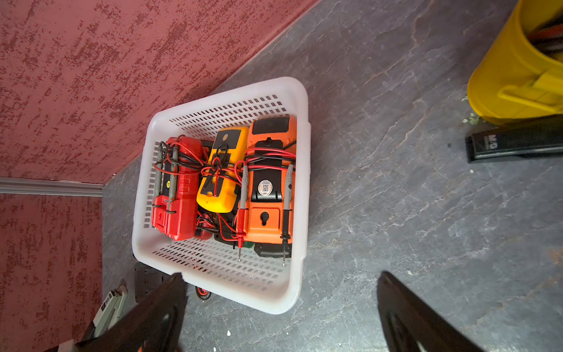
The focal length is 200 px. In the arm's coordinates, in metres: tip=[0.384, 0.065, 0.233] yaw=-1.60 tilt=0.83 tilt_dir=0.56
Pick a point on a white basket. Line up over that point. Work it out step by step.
White basket: pixel (257, 282)
Going straight down, the gripper lands at: (359, 238)
Offset right in the image ≈ -0.116 m
Offset up in the image ≈ -0.050 m
Image right, in the arm's axes = (cos(yaw), sin(yaw)) = (cos(-1.60), sin(-1.60)) = (-0.029, -1.000)
Image up, in the arm's axes = (-sin(yaw), cos(yaw)) = (1.000, -0.029)
Move = offset right × image right + offset up × image up = -0.116 × (-0.029, -1.000) + (-0.050) × (1.000, -0.029) = (-0.047, 0.117) m
Goal = tip + move = (0.384, 0.065) + (-0.047, 0.117) = (0.337, 0.182) m
Distance to move = √((-0.047)² + 0.117²) = 0.126 m
Lined up before the move (within 0.02 m)? 0.126 ≥ 0.02, so no
